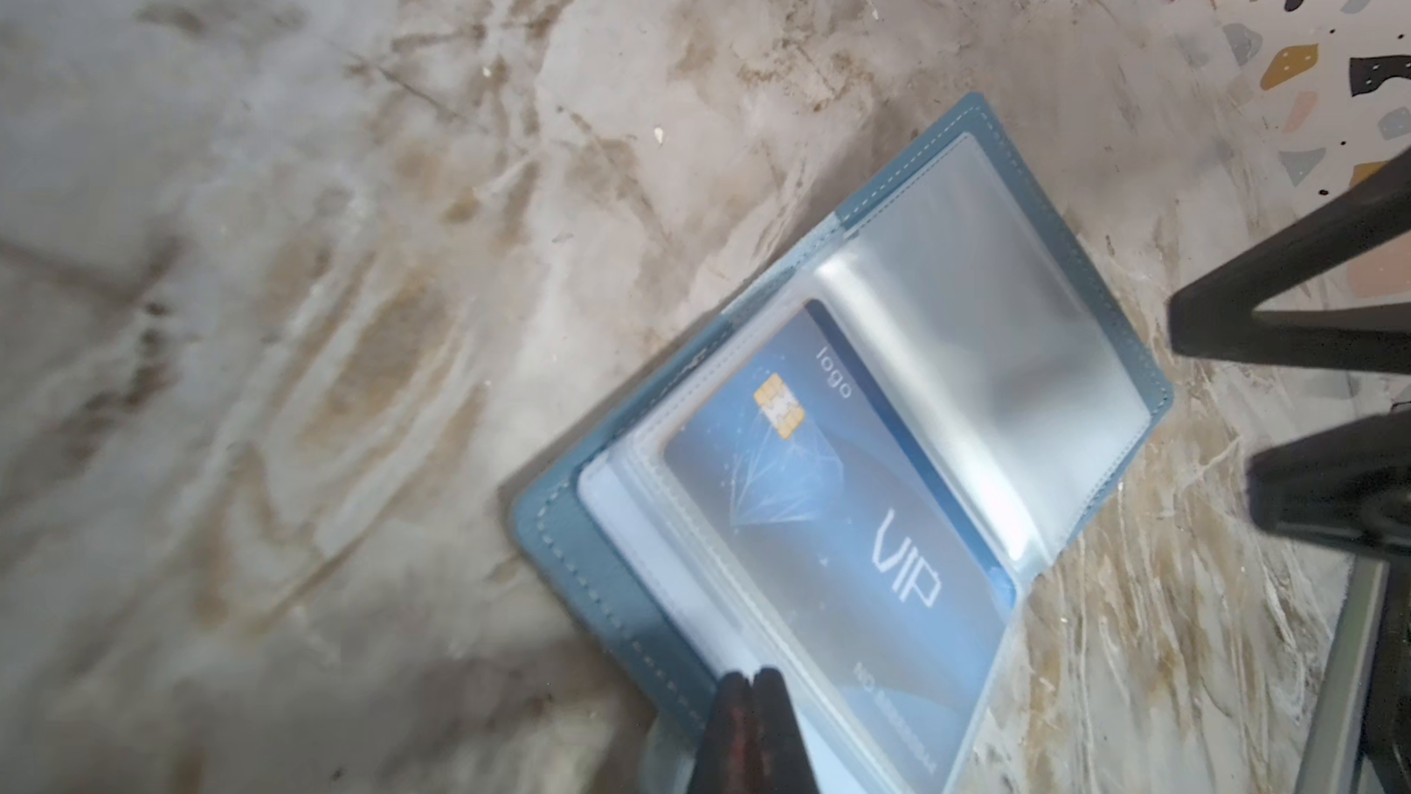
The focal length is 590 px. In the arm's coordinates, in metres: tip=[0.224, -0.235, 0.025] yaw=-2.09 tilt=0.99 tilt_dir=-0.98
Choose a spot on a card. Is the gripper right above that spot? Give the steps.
Card: pixel (837, 531)
Where the gripper would land: (714, 694)
Offset right in the picture ≈ 0.021 m
Offset up in the picture ≈ 0.027 m
Picture right, in the arm's axes = (cos(yaw), sin(yaw)) = (cos(-2.09), sin(-2.09)) = (-0.496, -0.868)
Picture up, in the arm's axes = (-sin(yaw), cos(yaw)) = (0.868, -0.496)
Move = offset right · picture right + offset up · picture up = 0.021 · (-0.496, -0.868) + 0.027 · (0.868, -0.496) = (0.013, -0.032) m
Goal = tip + move = (0.224, -0.235) + (0.013, -0.032) = (0.237, -0.267) m
Distance to move = √(0.013² + (-0.032)²) = 0.035 m
Lined up (within 0.02 m)? 0.035 ≥ 0.02, so no
